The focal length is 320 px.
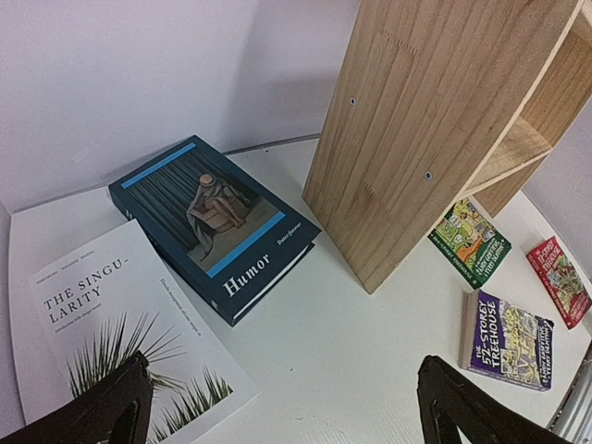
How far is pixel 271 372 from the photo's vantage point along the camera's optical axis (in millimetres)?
342

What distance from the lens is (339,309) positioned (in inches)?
16.11

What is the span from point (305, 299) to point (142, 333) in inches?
8.34

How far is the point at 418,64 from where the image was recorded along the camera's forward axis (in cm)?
25.2

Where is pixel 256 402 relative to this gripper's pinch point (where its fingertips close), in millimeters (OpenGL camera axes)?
(-35, -158, -222)

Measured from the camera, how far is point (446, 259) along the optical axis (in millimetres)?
498

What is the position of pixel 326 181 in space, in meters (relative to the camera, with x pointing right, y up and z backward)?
(0.057, 0.051, -0.448)

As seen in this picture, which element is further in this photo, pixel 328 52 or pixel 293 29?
pixel 328 52

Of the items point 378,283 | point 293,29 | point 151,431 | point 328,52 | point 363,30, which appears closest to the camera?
point 151,431

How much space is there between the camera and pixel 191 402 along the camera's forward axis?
0.27m

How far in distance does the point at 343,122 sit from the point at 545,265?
55.2 centimetres

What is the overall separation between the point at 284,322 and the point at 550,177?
0.79 metres

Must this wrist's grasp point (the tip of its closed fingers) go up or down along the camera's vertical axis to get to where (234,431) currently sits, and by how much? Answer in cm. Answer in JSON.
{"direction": "down", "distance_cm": 18.4}

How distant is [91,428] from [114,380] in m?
0.02

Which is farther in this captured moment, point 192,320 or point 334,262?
point 334,262

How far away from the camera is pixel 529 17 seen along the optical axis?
0.481 feet

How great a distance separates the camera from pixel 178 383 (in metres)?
0.28

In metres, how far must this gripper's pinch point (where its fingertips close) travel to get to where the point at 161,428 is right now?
0.25

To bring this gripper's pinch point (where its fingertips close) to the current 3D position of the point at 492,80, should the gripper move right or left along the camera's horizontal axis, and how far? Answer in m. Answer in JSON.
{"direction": "right", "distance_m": 0.161}

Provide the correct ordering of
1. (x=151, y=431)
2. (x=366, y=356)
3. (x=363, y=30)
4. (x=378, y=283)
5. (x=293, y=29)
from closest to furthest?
1. (x=151, y=431)
2. (x=363, y=30)
3. (x=366, y=356)
4. (x=378, y=283)
5. (x=293, y=29)

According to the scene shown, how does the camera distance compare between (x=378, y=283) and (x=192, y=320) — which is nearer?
(x=192, y=320)

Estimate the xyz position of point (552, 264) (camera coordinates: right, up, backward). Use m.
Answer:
(0.588, -0.104, -0.522)

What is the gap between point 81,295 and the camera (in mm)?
311

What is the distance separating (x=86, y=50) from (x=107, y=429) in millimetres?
424

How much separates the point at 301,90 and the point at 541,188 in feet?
2.29

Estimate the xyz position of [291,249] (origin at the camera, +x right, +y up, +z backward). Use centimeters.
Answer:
(0.6, -4.2, -41.2)

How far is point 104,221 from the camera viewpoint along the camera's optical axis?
423mm
